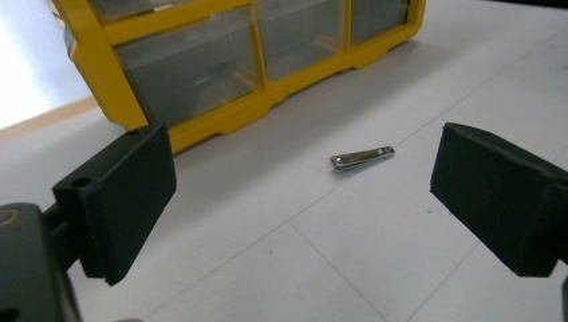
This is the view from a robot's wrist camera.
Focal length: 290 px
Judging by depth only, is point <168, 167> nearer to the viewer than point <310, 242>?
Yes.

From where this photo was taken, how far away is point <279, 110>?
31.5 cm.

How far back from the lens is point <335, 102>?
31.6 cm.

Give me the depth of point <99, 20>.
19.3 cm.

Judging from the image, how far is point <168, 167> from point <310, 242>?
12.5 cm.

